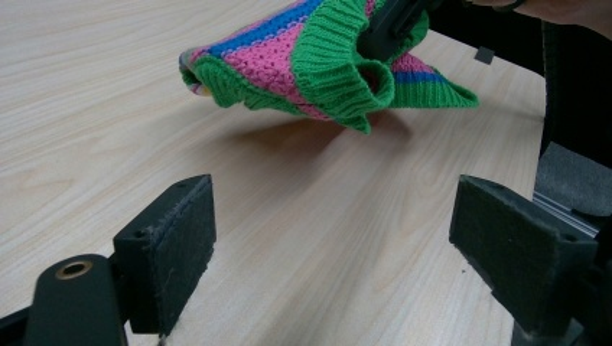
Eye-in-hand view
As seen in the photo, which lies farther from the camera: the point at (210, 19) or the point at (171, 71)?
the point at (210, 19)
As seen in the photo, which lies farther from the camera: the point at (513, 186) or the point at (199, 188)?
the point at (513, 186)
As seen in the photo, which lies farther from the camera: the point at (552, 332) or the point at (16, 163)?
the point at (16, 163)
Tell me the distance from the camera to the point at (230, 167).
20.3 cm
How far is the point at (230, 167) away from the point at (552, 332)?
17.4 cm
